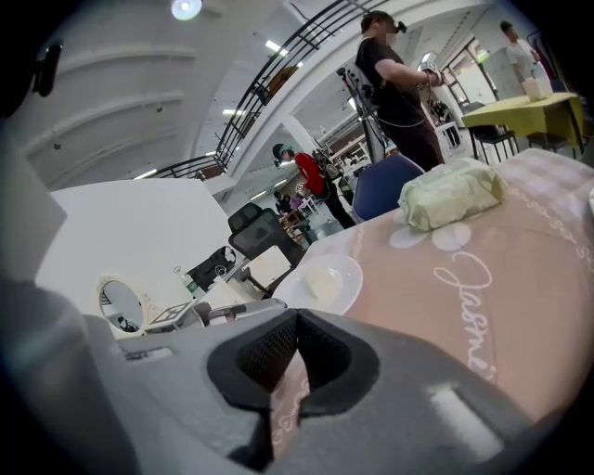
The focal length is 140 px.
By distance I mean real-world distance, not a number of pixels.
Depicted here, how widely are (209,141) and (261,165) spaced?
6.296ft

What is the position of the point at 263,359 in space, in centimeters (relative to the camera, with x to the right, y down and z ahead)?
(-1.9, 6.7, 6.1)

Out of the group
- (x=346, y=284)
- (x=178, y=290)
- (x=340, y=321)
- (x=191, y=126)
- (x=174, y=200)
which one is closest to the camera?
(x=340, y=321)

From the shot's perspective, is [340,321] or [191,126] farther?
[191,126]

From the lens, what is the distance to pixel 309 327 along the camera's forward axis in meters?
0.08

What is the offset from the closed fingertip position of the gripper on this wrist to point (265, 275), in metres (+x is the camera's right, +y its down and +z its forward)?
(-0.263, 0.258, 1.015)

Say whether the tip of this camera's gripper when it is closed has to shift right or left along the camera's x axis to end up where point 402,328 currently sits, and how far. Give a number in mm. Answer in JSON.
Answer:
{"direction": "right", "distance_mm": 109}

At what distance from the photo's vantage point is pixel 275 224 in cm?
123.4

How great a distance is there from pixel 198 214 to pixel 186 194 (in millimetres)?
336

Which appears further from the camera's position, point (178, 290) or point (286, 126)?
point (286, 126)

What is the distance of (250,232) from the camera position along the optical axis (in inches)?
46.76

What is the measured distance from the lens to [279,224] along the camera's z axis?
124.2 centimetres

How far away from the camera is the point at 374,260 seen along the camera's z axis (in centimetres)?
21.4

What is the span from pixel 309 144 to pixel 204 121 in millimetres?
3285

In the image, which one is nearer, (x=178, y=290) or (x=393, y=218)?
(x=393, y=218)

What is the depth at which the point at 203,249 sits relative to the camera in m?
1.42

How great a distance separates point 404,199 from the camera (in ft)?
0.70

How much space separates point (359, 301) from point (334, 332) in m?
0.12

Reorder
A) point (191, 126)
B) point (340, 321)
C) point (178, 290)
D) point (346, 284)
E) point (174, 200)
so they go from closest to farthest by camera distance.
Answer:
point (340, 321)
point (346, 284)
point (178, 290)
point (174, 200)
point (191, 126)

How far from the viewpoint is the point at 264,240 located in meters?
1.21

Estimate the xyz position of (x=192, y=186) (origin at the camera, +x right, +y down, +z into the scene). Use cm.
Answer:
(-142.4, -69.3, 155.9)

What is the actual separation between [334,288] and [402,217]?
0.20 m

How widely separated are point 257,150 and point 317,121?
162.3cm

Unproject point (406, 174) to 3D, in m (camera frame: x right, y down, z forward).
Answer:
(0.506, -0.293, 0.527)

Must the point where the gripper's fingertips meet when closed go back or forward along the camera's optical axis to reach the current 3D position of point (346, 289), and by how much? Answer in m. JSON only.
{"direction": "forward", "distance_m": 0.096}

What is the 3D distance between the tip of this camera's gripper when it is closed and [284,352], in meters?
0.04

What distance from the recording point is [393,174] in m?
0.58
